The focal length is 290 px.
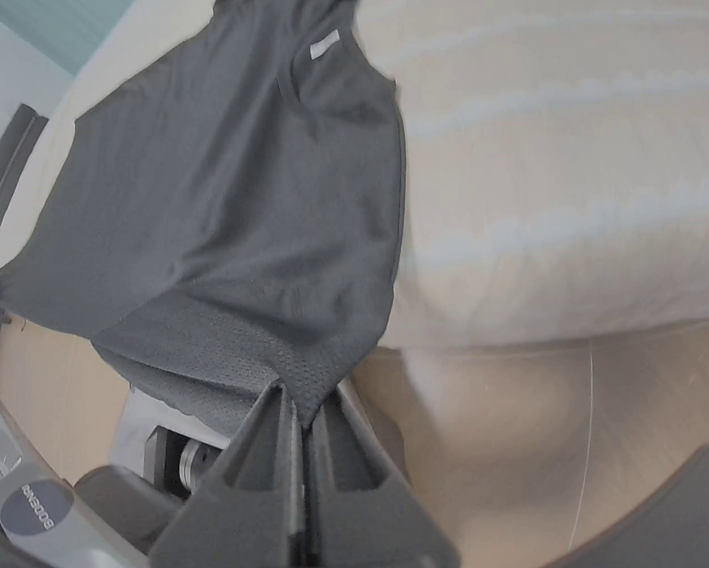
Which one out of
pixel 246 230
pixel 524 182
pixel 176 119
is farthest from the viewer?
pixel 176 119

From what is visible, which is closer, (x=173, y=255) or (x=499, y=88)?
(x=499, y=88)

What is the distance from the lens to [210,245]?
0.584 feet

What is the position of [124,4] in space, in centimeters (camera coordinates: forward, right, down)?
(94.2, -140.7, -175.0)

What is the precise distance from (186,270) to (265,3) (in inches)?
13.44

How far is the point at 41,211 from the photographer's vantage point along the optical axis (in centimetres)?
33.8

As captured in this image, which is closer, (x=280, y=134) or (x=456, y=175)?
(x=456, y=175)

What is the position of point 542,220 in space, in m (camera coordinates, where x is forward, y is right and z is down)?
(0.141, 0.099, -0.028)

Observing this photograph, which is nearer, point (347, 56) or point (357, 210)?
point (357, 210)

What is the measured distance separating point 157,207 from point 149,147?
105 millimetres

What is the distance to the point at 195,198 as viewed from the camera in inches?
7.75

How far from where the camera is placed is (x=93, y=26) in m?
1.019

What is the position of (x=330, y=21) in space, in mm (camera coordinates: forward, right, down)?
(210, -12, -245)

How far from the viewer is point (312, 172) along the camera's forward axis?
17.1cm

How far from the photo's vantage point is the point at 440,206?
0.513 feet

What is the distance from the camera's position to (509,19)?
6.26 inches

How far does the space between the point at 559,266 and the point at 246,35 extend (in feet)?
1.208

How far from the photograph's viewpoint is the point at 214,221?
0.177 meters

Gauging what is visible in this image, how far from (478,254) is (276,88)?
201 millimetres

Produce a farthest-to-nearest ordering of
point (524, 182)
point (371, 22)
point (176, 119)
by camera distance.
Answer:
point (176, 119) > point (371, 22) > point (524, 182)

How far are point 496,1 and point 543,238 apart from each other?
20.2cm

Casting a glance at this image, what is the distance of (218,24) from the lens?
10.76 inches

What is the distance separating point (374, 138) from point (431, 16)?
5.51 inches
